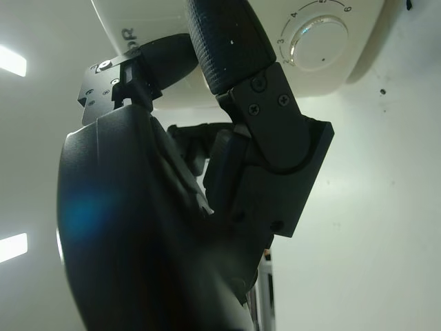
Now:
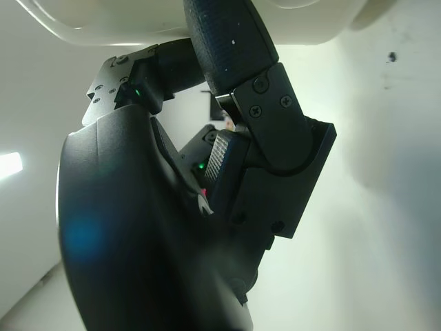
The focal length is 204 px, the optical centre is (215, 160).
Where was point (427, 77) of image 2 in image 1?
[411, 96]
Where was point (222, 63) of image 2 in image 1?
on the gripper
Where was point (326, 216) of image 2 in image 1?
[367, 230]
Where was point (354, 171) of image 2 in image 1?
[381, 178]
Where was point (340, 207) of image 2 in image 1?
[379, 214]
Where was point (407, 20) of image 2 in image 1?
[386, 68]
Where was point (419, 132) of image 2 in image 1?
[419, 130]
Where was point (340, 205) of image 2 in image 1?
[378, 212]
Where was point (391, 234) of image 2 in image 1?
[428, 211]
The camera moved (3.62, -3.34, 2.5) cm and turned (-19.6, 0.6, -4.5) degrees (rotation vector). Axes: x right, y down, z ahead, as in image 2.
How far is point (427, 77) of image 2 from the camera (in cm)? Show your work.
Match in image 1: (411, 96)
Lens distortion: too large to triangulate
Depth: about 7.1 cm
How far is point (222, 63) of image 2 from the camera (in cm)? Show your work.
Match in image 1: it moves with the camera, so can't triangulate
Depth: about 6.8 cm
